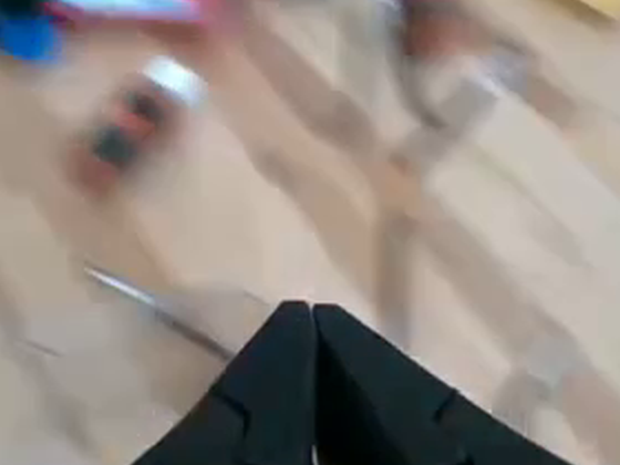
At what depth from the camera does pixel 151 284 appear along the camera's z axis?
441 millimetres

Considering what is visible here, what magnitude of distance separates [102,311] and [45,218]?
0.078 m

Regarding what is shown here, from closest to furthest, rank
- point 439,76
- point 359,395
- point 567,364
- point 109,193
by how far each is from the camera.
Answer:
1. point 359,395
2. point 567,364
3. point 109,193
4. point 439,76

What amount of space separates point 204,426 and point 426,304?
38.4 cm

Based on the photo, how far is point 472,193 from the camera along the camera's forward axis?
0.474m

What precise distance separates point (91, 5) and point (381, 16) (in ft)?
0.693

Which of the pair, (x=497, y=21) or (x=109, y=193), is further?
(x=497, y=21)

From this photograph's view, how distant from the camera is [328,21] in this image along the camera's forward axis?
1.742 ft

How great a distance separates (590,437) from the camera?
0.413 m

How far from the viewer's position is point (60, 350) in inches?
16.61

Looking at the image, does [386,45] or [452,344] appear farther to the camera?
[386,45]

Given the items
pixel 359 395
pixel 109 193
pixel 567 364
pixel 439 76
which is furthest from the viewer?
pixel 439 76

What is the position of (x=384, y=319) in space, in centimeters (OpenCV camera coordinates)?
(4.3, 5.2, 43.7)

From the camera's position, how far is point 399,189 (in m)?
0.475

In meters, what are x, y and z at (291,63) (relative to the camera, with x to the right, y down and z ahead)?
(-0.014, -0.122, 0.515)

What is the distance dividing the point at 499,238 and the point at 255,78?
0.199m

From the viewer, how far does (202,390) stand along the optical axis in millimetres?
416

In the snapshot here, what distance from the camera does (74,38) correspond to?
1.709 ft

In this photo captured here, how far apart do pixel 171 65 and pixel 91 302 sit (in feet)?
0.551

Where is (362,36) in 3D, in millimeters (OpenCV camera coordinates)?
(37, -143, 526)

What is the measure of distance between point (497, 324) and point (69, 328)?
0.841ft

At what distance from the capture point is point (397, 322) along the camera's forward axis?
17.21 inches

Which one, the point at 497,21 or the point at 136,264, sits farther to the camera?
the point at 497,21
